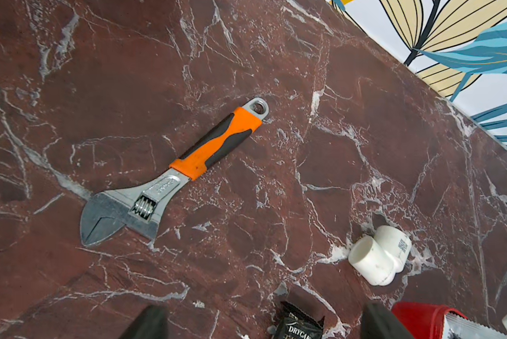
| gripper tip distance to the wrench seen at 174,171 | 19 cm |
| the white pipe fitting seen at 381,256 distance along gripper axis | 17 cm |
| TCP lateral offset to the white pipe fitting seen at 381,256 | 12 cm to the right |
